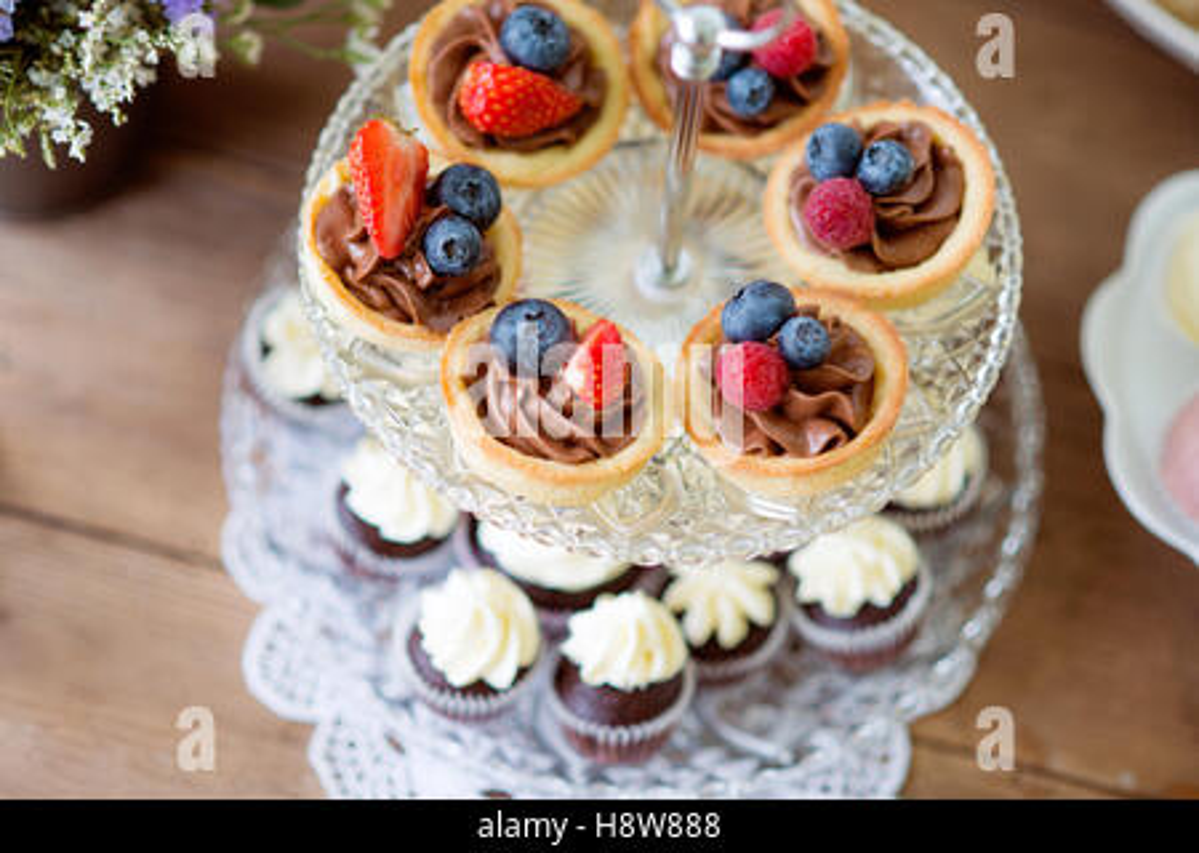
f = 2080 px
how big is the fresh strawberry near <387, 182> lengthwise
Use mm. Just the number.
40
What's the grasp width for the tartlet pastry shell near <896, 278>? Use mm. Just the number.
69
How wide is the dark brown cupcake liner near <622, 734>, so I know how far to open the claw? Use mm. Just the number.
42
